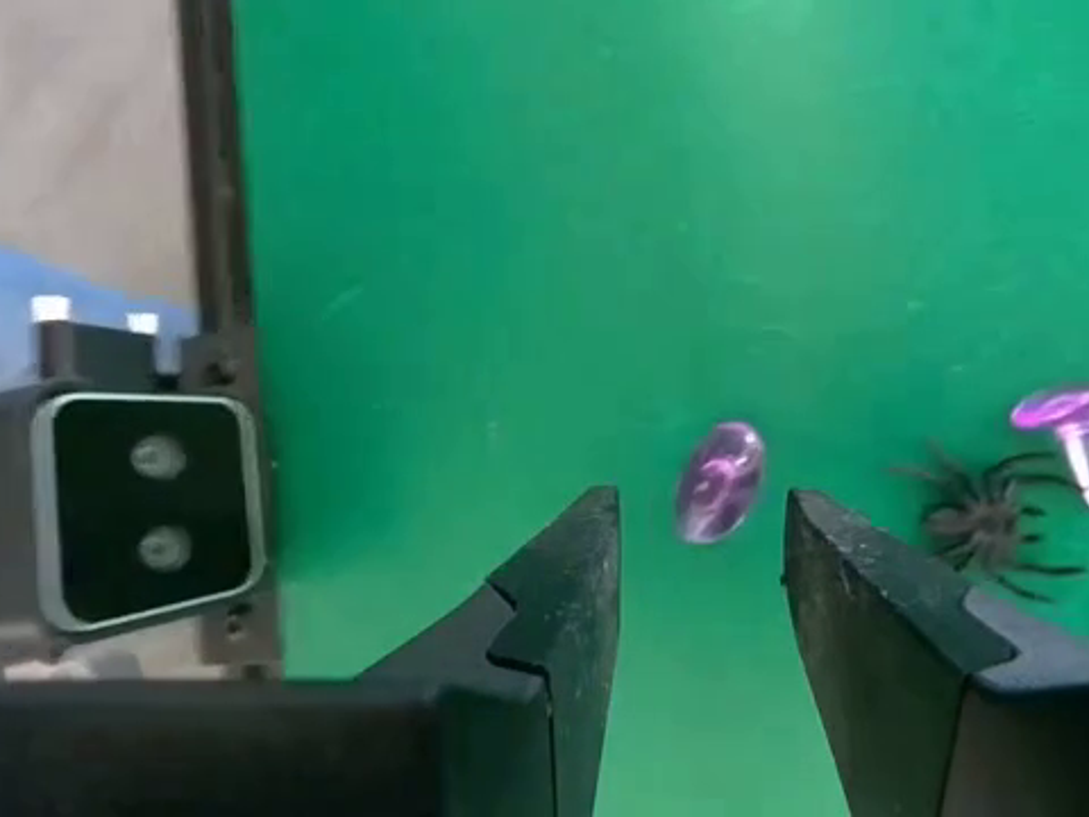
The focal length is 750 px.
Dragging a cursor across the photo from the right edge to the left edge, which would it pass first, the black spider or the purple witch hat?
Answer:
the black spider
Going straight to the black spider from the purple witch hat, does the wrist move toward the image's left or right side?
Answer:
right
